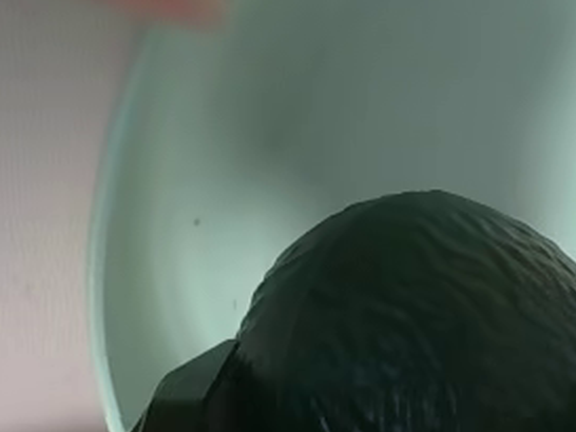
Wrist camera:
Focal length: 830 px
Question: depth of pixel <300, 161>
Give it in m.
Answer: 0.16

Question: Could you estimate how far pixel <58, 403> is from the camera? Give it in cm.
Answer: 17

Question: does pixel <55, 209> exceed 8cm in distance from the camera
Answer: Yep.

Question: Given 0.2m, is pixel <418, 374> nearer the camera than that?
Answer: Yep.

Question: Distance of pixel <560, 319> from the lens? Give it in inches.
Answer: 4

